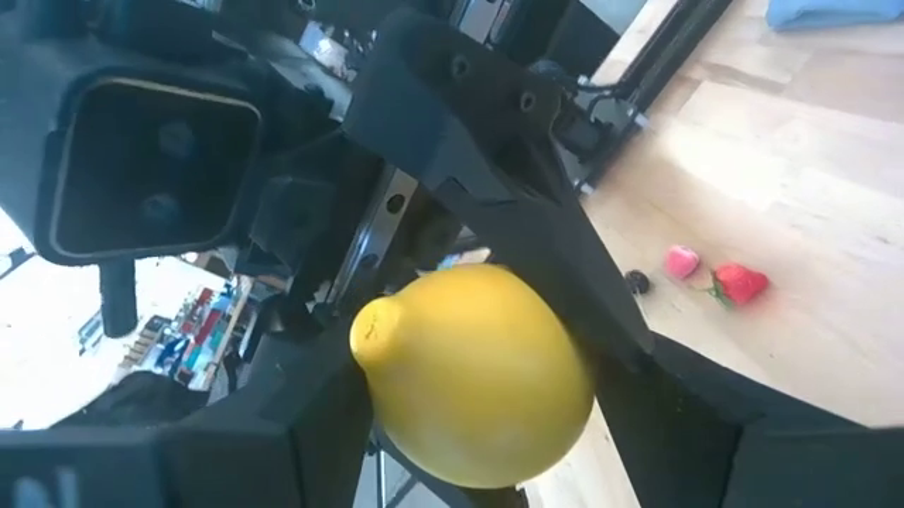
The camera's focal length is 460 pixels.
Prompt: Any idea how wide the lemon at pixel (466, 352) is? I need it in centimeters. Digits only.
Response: 4.0

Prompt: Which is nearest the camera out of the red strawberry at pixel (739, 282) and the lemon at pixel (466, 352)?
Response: lemon

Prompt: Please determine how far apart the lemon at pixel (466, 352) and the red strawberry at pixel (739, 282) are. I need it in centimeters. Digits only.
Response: 34.7

